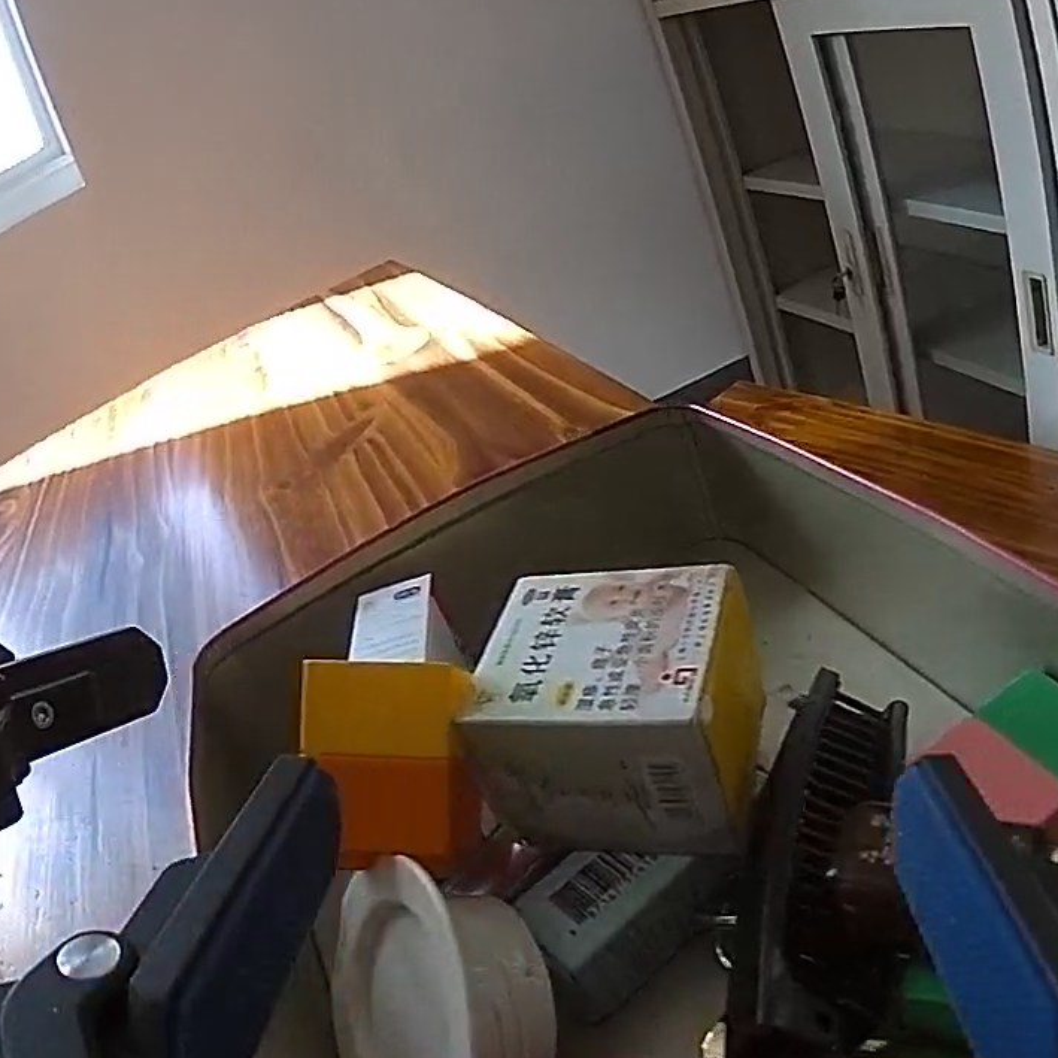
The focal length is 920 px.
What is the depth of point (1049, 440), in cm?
109.2
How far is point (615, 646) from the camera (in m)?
0.18
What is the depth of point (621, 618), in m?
0.18
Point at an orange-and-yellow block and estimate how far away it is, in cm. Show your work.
Pixel: (378, 724)
Edge pixels: (390, 661), (390, 854)
Span in pixels = 854 - 661 = 193 px
True span ~ 3.8 cm
Distance = focal length * true span / span in pixels = 920 * 3.8 / 193 = 18.1 cm
